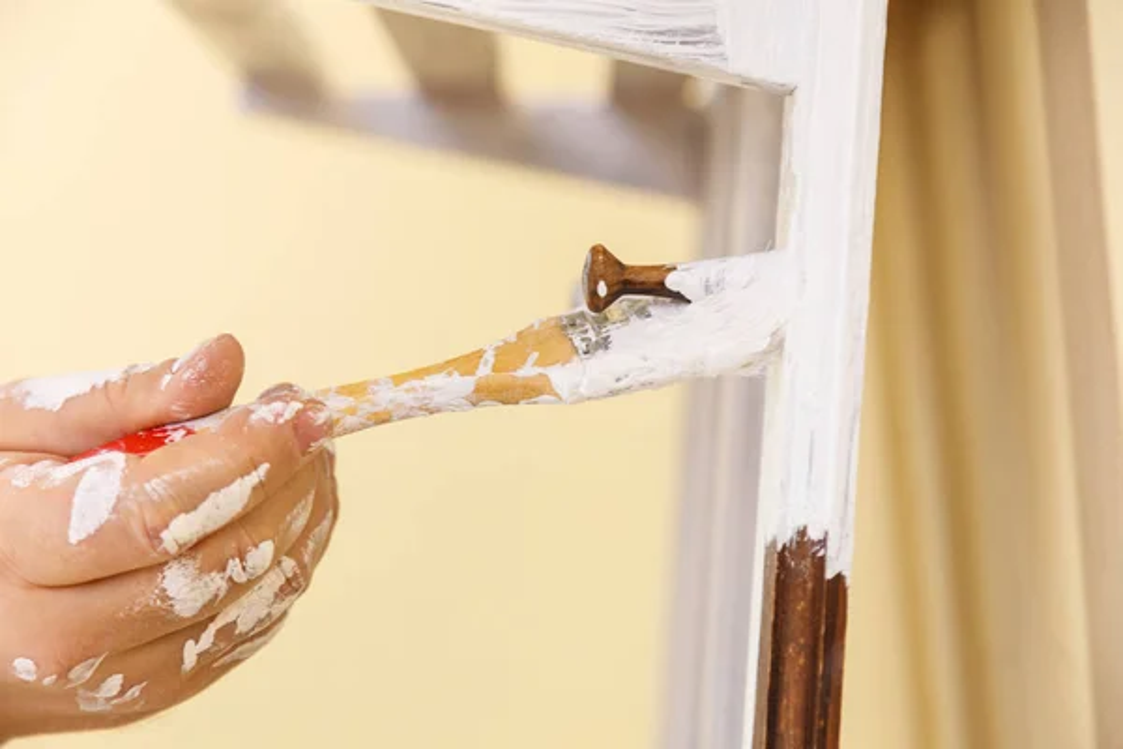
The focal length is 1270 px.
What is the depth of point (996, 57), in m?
0.371
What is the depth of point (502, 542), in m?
0.339
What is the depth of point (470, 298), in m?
0.336
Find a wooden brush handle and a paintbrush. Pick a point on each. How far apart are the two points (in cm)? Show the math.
Wooden brush handle: pixel (416, 390), depth ≈ 30.0 cm
Paintbrush: pixel (575, 347), depth ≈ 30.2 cm
Offset across the image ≈ 3.9 cm
Depth offset = 30.2 − 30.0 = 0.2 cm
Distance = √(offset across the image² + depth offset²) = √(3.9² + 0.2²) = 3.9 cm
